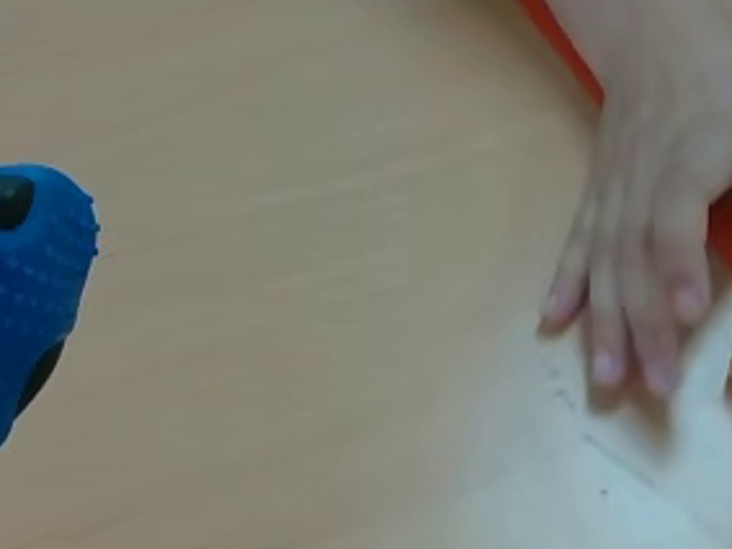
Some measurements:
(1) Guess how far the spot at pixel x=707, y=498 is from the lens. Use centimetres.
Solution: 34.8 cm.
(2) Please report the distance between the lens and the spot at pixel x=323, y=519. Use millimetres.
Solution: 362 mm.
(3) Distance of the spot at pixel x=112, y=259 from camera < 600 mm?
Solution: Yes.
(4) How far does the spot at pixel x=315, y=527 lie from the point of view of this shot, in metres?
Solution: 0.360 m.
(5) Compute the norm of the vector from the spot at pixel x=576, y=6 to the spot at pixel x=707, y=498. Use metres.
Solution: 0.221 m.
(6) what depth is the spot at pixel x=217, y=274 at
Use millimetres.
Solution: 439 mm.
